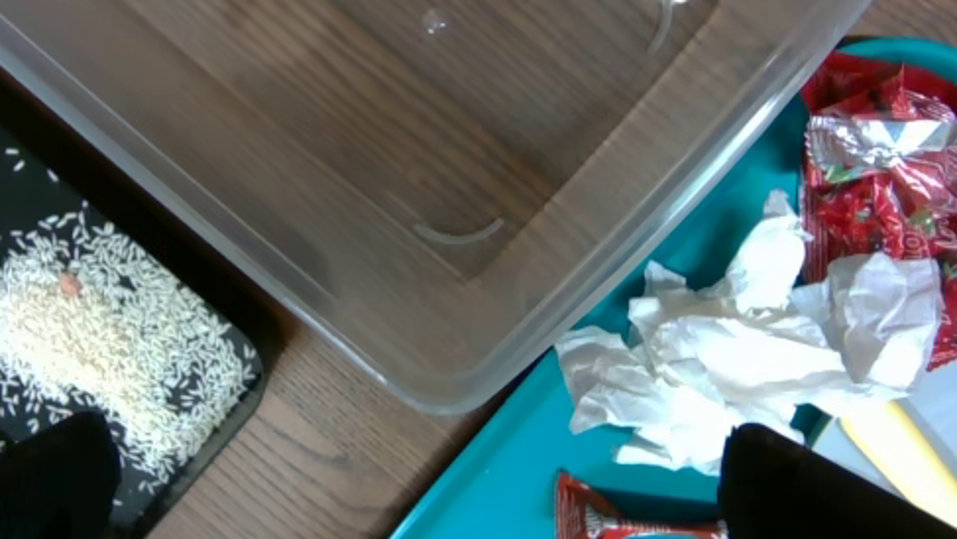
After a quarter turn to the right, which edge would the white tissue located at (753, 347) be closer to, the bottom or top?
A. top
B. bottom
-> B.
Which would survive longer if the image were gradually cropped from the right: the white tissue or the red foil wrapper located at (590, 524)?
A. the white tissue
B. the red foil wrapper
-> B.
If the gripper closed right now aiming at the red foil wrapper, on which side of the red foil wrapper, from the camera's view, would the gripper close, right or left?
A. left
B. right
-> A.
